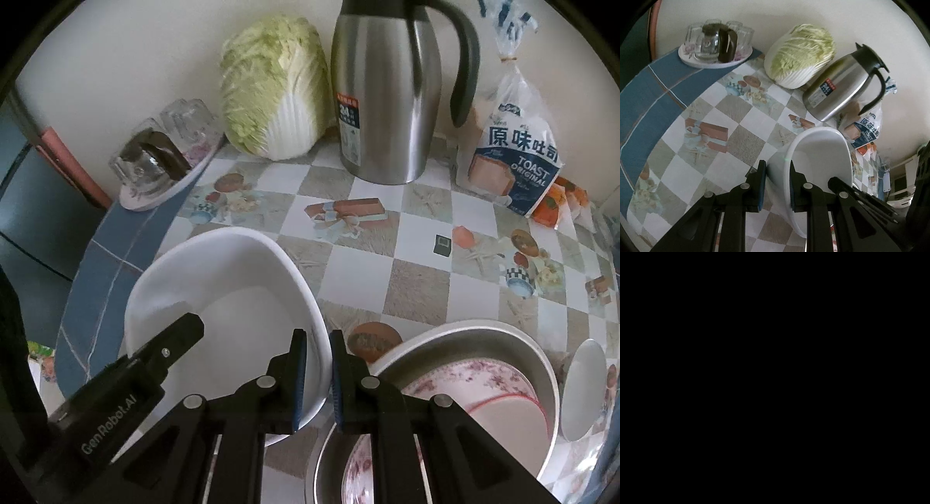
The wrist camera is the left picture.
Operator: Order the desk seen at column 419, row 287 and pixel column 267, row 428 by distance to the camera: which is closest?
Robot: pixel column 267, row 428
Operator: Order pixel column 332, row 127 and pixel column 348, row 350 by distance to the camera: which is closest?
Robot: pixel column 348, row 350
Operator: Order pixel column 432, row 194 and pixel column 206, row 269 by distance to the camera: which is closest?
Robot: pixel column 206, row 269
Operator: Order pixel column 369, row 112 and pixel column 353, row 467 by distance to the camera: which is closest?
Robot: pixel column 353, row 467
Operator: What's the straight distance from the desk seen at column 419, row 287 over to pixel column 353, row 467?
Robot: approx. 17.8 centimeters
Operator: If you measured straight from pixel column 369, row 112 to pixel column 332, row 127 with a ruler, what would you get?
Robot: approx. 17.2 centimeters
